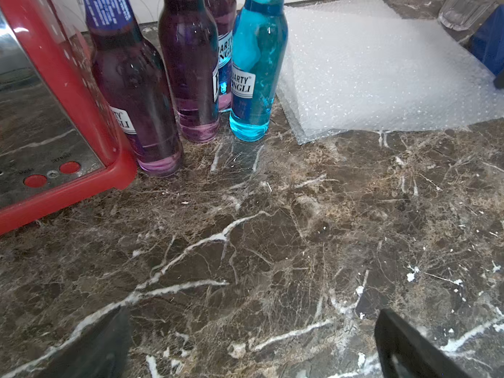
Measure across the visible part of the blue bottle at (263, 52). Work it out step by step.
Actual size ≈ 4.9 cm
Edges: (233, 51), (284, 53)
Size in pixels = √((284 - 233)² + (53 - 51)²) = 51 px
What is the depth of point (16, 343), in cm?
21.4
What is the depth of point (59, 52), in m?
0.169
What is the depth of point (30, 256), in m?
0.245
